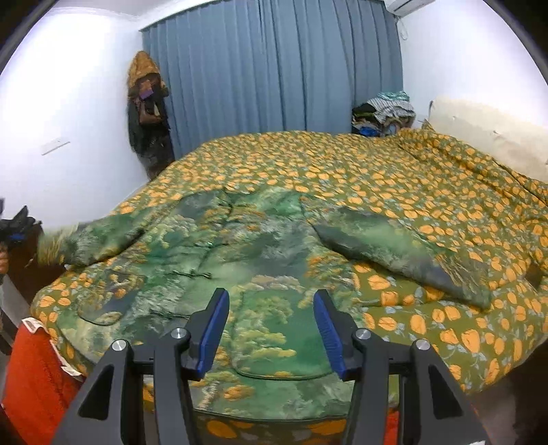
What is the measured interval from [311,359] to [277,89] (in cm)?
242.9

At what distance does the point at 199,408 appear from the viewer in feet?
0.522

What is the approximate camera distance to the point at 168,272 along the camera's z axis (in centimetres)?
36.4

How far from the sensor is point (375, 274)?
344 mm

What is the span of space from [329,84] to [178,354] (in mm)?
2489

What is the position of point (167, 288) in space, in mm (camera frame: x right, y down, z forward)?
(-175, 90, 328)

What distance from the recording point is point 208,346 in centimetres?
7.5

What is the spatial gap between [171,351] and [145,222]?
1.823 ft

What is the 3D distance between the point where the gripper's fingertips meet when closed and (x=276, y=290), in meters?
0.185

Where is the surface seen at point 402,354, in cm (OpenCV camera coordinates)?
(5.5, 4.9, 6.3)

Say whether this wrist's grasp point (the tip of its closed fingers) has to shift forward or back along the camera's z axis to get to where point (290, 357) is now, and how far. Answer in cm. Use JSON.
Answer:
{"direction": "forward", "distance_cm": 8.8}

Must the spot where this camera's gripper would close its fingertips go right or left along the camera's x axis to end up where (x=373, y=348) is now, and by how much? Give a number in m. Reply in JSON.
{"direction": "right", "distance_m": 0.040}

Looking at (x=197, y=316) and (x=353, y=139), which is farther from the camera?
(x=353, y=139)

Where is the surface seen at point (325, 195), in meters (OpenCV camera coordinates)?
(0.184, -0.131, 0.645)

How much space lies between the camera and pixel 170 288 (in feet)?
1.070

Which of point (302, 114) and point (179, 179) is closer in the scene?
point (179, 179)

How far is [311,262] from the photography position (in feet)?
1.178

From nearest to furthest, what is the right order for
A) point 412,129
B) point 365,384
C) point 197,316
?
point 365,384 → point 197,316 → point 412,129

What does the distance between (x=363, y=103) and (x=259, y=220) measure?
2.358 m

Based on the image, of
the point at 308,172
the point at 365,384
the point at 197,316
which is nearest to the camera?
the point at 365,384

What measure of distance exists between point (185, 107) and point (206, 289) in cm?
258.6

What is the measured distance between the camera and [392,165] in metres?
0.878

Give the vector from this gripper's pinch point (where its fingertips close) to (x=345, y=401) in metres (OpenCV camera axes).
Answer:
(0.078, 0.134, 0.025)

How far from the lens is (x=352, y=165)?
90.0 cm

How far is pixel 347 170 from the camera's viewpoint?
836 mm

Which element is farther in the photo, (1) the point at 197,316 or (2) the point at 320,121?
(2) the point at 320,121

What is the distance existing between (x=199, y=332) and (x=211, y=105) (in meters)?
2.600
